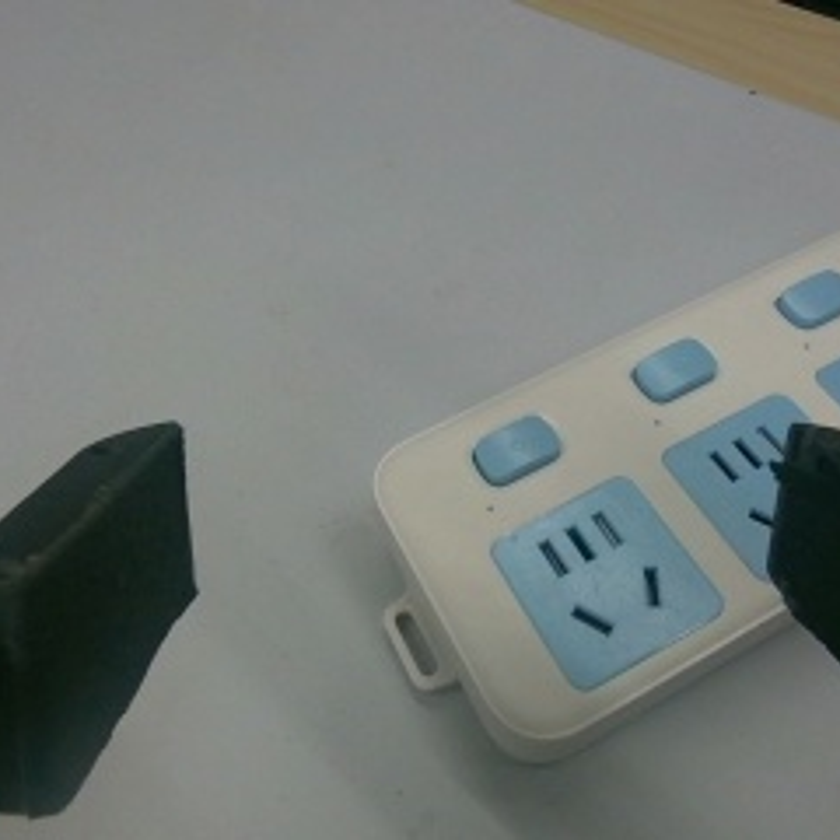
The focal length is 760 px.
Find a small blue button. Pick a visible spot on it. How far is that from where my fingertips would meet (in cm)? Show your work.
Where the fingertips would meet: at (475, 463), depth: about 11.2 cm
Small blue button: at (516, 449), depth: about 16.3 cm
Ahead = object depth - fingertip depth = 16.3 - 11.2 = 5.1 cm
Right of the fingertips: about 1.3 cm
Down from the fingertips: about 0.0 cm
Straight-line distance = sqrt(ahead^2 + right^2 + down^2) = sqrt(5.1^2 + 1.3^2 + 0.0^2) = 5.3 cm
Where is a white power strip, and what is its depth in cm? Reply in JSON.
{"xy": [579, 498], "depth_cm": 15.7}
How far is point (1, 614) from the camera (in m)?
0.064
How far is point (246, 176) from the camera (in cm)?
26.9
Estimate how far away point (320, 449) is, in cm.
20.3
